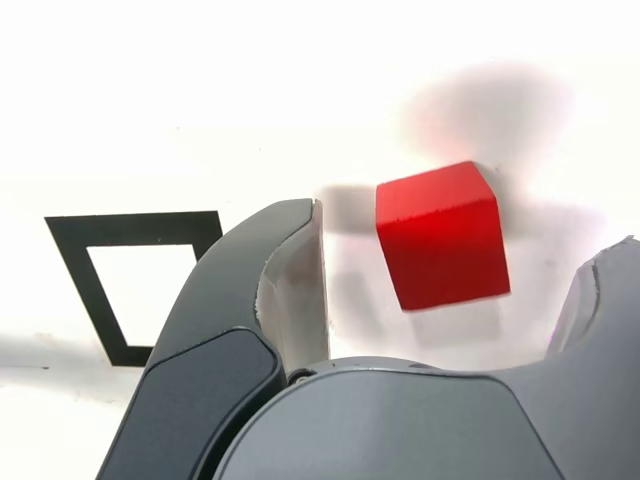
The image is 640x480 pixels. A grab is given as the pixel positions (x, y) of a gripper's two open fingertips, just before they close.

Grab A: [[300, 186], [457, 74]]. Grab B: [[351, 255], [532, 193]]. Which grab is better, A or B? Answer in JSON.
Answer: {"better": "B", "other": "misses"}

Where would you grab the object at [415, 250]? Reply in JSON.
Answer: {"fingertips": [[361, 240], [514, 205]]}

